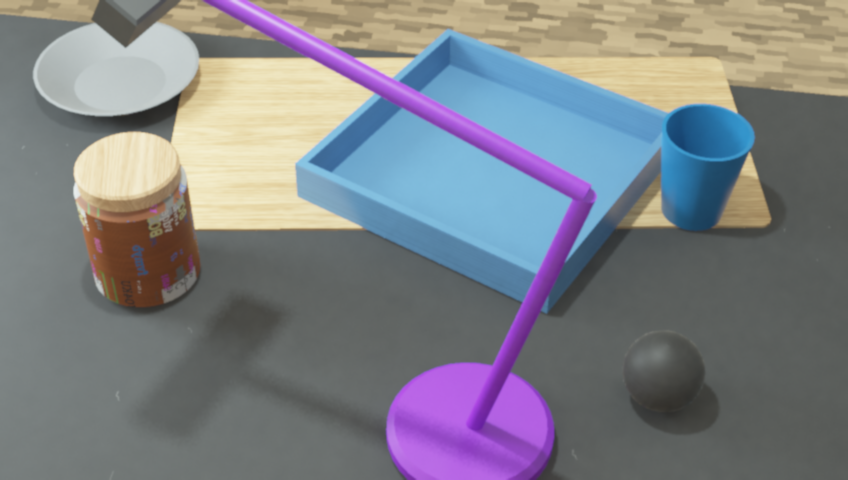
**Question:** Tell me the distance from the viewpoint to the tray @ <478, 181>.
a. 1062 millimetres b. 530 millimetres
**Answer:** a.

**Question:** closer to camera: the jar @ <137, 219> or the plate @ <115, 71>?
a. the jar b. the plate
**Answer:** a.

**Question:** Let me know the depth of the cup @ <697, 178>.
a. 2080 millimetres b. 978 millimetres c. 3034 millimetres d. 1427 millimetres
**Answer:** b.

**Question:** Is distance camera to the surface at <559, 173> smaller than 2000 millimetres?
a. Yes b. No
**Answer:** a.

**Question:** Say which is more distant from the camera: the surface at <542, 454> or the surface at <434, 153>.
a. the surface at <434, 153> b. the surface at <542, 454>
**Answer:** a.

